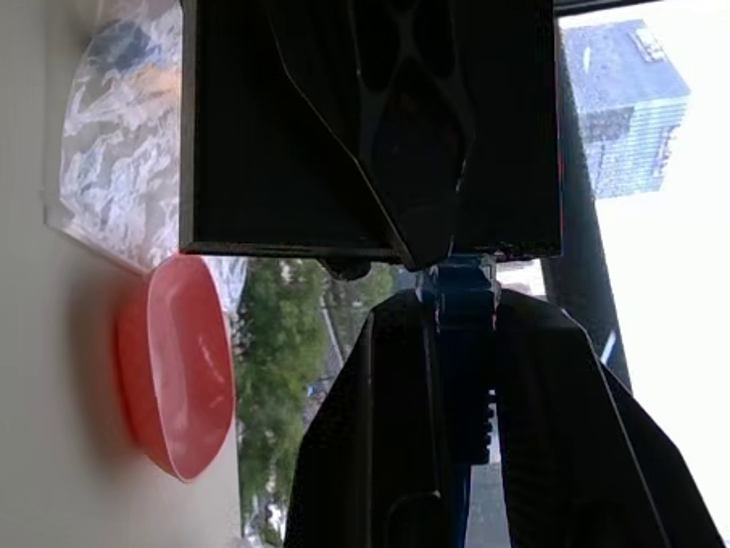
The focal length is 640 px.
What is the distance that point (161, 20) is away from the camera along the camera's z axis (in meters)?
0.463

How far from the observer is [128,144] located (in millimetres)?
433

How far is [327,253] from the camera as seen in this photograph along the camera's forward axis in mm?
97

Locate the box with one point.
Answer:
(260, 123)

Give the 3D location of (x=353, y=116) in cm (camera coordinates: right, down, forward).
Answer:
(-0.1, -1.9, 7.8)

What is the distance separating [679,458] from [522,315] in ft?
0.084

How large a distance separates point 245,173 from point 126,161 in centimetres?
37.6

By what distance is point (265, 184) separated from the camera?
0.091 meters

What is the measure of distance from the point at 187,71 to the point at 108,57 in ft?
1.227

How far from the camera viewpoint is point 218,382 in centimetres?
54.4

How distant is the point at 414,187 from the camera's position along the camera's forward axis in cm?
8.3

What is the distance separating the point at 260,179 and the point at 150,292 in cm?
38.3

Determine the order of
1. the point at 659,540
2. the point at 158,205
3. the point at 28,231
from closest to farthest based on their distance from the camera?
the point at 659,540, the point at 28,231, the point at 158,205

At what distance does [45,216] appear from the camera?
14.09 inches

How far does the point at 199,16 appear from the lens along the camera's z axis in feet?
0.291

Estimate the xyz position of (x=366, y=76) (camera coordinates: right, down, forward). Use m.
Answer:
(0.000, -0.024, 0.077)

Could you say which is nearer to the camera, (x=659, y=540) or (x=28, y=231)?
(x=659, y=540)

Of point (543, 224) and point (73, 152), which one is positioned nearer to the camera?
point (543, 224)
